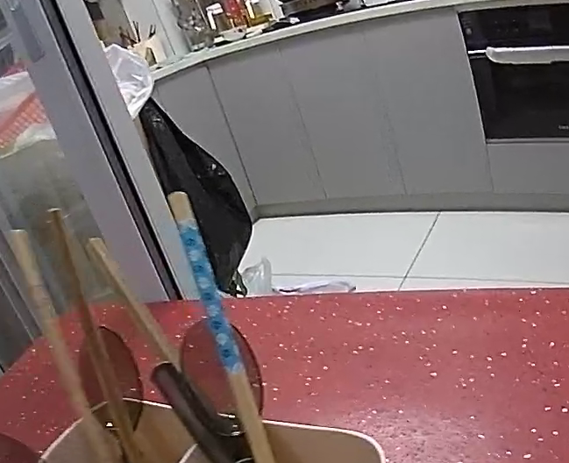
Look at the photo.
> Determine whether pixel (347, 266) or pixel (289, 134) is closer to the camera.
pixel (347, 266)
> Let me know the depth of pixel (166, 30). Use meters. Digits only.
2.3
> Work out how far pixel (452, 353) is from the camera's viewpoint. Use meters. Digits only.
0.4
